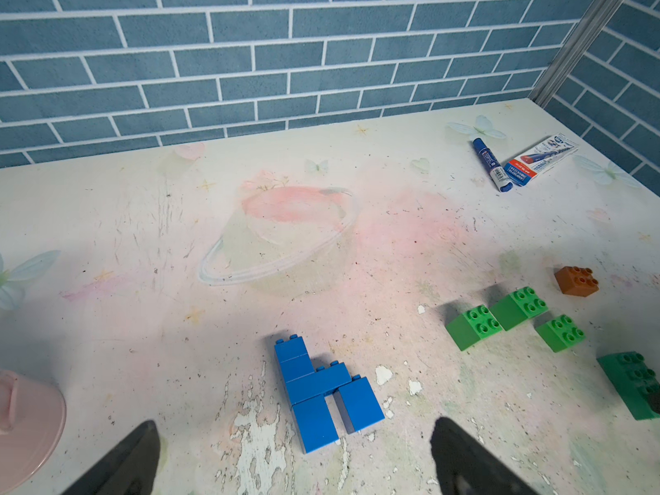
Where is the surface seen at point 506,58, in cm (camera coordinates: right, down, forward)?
(35.7, -36.3, 65.1)

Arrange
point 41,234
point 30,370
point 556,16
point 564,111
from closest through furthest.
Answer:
point 30,370
point 41,234
point 556,16
point 564,111

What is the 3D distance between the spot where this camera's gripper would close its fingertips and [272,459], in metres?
0.211

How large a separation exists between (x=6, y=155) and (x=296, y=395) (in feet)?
1.937

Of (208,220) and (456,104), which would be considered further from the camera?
(456,104)

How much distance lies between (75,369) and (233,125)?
1.419 feet

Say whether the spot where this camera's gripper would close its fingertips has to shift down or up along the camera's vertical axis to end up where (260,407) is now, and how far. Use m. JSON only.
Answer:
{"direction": "down", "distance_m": 0.099}

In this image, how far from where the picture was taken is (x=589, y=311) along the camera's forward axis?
0.410 m

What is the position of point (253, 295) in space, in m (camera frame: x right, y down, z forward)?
(-0.099, 0.058, 0.339)

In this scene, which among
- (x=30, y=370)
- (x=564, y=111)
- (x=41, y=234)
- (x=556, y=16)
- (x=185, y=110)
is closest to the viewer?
(x=30, y=370)

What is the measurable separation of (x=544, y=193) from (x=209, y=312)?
57.9 cm

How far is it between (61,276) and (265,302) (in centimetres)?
26.3

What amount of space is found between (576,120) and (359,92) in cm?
52.1

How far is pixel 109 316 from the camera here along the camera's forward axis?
0.294 meters

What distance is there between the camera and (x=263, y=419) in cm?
26.6

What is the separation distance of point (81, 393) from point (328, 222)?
35.2cm

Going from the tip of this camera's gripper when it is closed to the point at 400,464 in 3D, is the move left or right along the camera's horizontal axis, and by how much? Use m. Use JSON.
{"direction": "right", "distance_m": 0.078}

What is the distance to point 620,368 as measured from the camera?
0.346 meters

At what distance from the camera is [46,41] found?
34.0 centimetres

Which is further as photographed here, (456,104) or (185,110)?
(456,104)

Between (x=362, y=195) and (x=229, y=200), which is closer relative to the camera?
(x=229, y=200)

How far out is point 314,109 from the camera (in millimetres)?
560

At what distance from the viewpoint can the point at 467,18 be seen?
55.6 cm

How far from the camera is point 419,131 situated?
0.597 metres

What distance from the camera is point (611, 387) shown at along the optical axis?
0.352 m

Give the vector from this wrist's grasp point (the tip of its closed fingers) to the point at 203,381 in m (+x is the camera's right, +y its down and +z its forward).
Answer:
(-0.123, 0.078, 0.183)

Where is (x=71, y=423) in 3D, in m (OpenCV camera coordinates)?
(-0.252, 0.160, 0.230)
